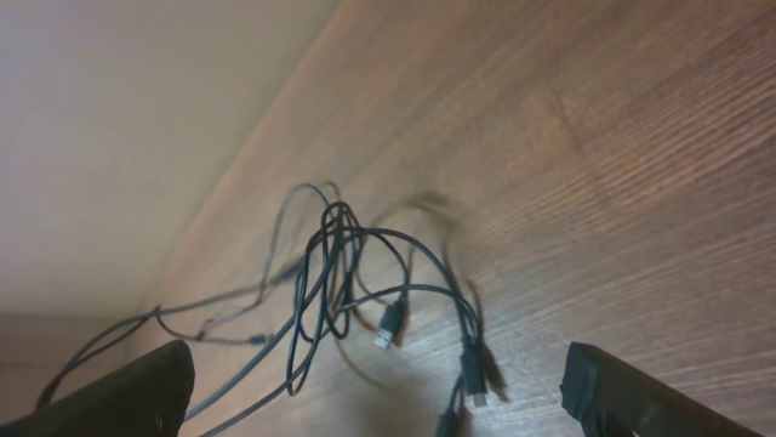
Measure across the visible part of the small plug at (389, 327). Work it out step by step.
Physical size ~ 3.9 cm
Endpoints: (383, 347), (398, 300)
Apparent size = sqrt((398 - 383)**2 + (347 - 300)**2) = 49 px
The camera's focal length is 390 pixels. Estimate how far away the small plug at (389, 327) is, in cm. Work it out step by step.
Depth = focal length * physical size / apparent size = 390 * 3.9 / 49 = 31.0 cm
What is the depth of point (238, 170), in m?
0.607
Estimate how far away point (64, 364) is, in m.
0.887
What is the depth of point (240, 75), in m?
0.529
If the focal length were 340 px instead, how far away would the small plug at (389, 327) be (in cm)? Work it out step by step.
Depth = focal length * physical size / apparent size = 340 * 3.9 / 49 = 27.1 cm
